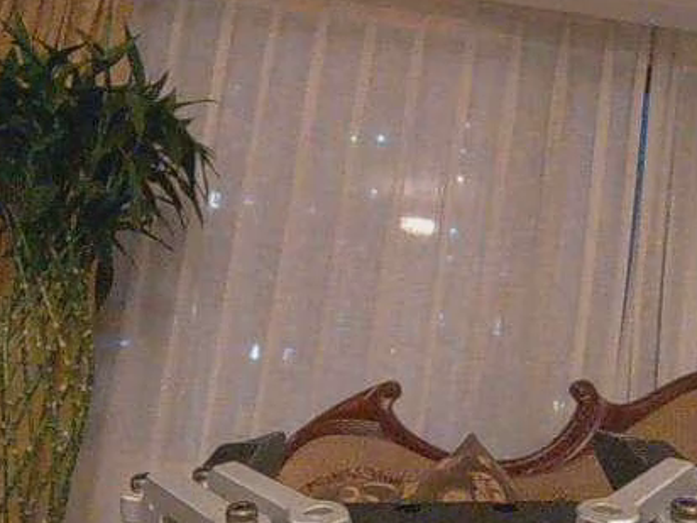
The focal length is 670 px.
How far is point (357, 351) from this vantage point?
8.382ft

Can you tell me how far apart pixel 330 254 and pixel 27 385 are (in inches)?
46.06

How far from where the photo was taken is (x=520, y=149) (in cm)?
260.3

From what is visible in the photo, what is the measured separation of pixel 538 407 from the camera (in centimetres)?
249.2

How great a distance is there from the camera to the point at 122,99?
6.013 ft

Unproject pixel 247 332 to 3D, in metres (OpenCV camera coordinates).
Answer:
(-0.381, 0.274, 2.586)

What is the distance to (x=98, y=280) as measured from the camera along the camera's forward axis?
2.059m

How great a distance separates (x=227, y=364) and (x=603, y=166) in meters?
1.656

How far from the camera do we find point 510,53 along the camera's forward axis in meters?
2.656

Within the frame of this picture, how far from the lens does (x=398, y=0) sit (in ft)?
8.887

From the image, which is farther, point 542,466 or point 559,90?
point 559,90

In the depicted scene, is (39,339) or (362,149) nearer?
(39,339)

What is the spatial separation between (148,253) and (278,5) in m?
1.107

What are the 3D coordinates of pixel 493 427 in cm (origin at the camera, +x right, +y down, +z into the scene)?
(55.4, 63.6, 249.5)

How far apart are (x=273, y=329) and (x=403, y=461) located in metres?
0.922

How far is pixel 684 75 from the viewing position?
8.686 ft

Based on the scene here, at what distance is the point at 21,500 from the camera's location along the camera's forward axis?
1.796 m

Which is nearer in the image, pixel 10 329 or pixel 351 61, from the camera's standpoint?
pixel 10 329

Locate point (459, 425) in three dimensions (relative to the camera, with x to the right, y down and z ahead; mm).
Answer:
(421, 623, 2482)

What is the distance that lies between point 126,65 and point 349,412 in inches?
62.76

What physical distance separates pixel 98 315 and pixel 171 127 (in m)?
0.965
